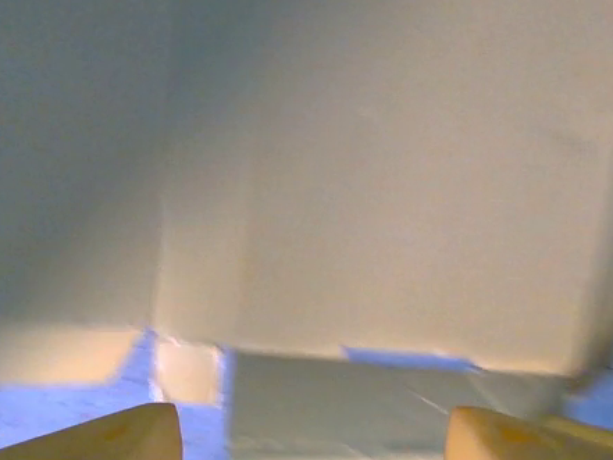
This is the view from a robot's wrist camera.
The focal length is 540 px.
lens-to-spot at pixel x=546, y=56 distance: 18 centimeters.
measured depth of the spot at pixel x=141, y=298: 20 centimeters.
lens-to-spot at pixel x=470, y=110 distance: 18 centimeters.
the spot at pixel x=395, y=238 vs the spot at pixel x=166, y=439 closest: The spot at pixel x=166, y=439.
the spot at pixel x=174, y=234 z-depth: 19 centimeters.
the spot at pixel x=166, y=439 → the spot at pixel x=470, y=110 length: 15 centimeters.
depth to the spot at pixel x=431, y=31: 18 centimeters.
